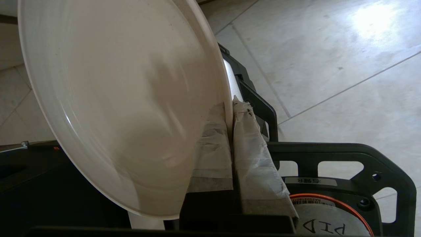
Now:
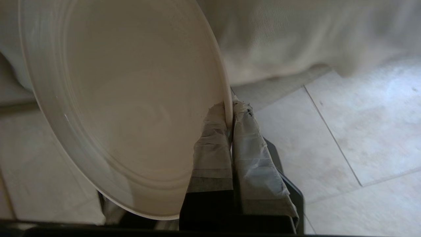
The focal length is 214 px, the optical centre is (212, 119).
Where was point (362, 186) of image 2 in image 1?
[290, 117]
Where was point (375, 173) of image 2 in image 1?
[300, 103]
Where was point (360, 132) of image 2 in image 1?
[285, 64]
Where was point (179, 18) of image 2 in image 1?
out of view
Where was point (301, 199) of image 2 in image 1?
hidden
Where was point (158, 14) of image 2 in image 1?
out of view
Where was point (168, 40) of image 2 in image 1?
out of view
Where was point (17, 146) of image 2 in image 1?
out of view
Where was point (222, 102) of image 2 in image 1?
on the gripper
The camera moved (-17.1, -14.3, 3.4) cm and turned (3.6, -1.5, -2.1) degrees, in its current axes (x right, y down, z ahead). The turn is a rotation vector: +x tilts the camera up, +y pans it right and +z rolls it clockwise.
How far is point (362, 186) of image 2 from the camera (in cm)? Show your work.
Same point in image 1: (290, 117)
Lens distortion: small
With the camera's turn undone = (290, 117) rotated by (-3.6, 1.5, 2.1) degrees = (296, 134)
Parallax in x = 296 - 362 = -66 px
Pixels from centre = 296 - 212 = 84 px
Depth = (focal length * move right - pixels from centre * move ahead) / parallax = (214 * (-17.1) - 84 * 3.4) / (-66) = (-3659.4 - 285.6) / (-66) = -3945 / (-66) = 59.8 cm
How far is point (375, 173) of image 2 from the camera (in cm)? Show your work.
Same point in image 1: (300, 103)
Lens distortion: small
With the camera's turn undone = (300, 103) rotated by (-3.6, 1.5, 2.1) degrees = (307, 120)
Parallax in x = 307 - 375 = -68 px
Pixels from centre = 307 - 212 = 95 px
Depth = (focal length * move right - pixels from centre * move ahead) / parallax = (214 * (-17.1) - 95 * 3.4) / (-68) = (-3659.4 - 323) / (-68) = -3982.4 / (-68) = 58.6 cm
